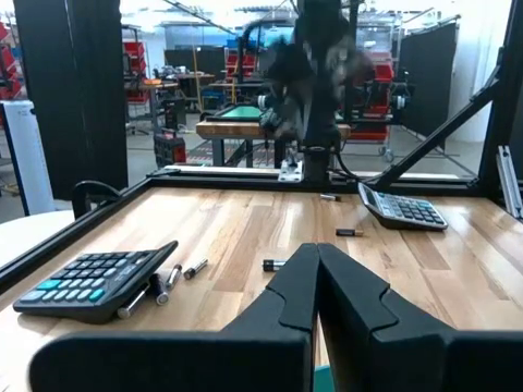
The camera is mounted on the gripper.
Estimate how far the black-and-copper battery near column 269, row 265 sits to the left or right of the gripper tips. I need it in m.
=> Left by 0.035 m
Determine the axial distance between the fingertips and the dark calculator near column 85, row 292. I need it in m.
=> ~0.212 m
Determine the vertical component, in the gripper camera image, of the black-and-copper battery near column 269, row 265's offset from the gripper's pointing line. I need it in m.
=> Down by 0.183 m
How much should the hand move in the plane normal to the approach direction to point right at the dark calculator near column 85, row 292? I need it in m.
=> Left by 0.222 m, then down by 0.160 m
